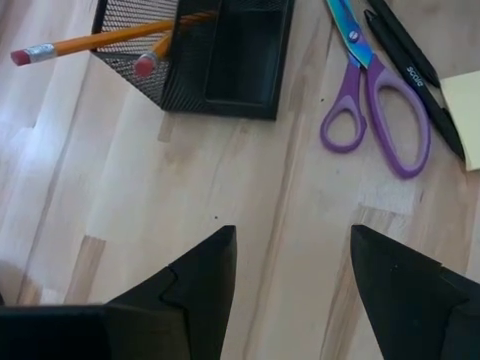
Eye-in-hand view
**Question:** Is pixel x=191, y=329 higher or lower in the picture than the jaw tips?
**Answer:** Lower

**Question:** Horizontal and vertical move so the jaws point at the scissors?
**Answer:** Right: 3.3 inches, up: 1.8 inches

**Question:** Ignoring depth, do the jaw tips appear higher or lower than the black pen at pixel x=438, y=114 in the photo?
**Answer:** Lower

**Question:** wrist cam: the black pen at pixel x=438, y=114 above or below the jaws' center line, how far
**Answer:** Up: 0.8 inches

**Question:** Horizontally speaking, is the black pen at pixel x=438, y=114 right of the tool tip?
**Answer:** Yes

